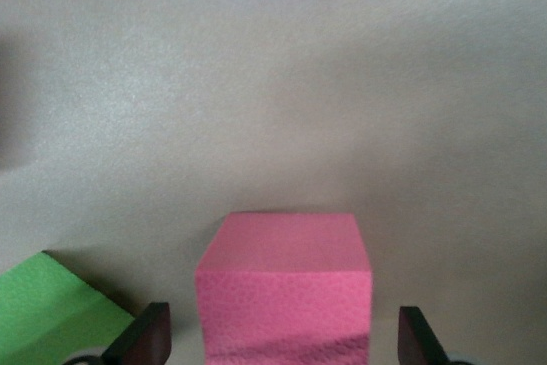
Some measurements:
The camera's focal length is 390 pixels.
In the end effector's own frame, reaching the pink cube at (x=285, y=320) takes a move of 0 cm to the right, 2 cm up and 3 cm back.
